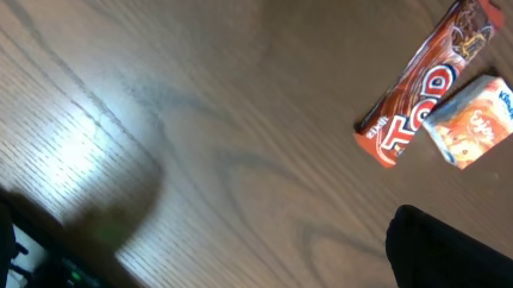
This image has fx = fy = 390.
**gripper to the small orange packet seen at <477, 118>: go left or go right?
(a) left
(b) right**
(b) right

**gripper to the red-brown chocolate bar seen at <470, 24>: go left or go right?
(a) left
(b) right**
(b) right

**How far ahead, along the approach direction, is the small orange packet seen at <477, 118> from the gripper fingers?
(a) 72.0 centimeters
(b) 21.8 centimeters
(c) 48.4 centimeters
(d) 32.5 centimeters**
(b) 21.8 centimeters

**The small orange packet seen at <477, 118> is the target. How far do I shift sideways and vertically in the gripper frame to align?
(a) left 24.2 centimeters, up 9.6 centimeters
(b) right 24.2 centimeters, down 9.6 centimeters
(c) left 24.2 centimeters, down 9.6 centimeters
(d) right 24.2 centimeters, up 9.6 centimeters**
(b) right 24.2 centimeters, down 9.6 centimeters

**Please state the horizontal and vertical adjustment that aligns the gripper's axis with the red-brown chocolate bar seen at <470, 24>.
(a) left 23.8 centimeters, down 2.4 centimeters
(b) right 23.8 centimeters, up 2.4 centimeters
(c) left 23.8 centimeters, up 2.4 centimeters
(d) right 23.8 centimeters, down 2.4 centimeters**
(d) right 23.8 centimeters, down 2.4 centimeters

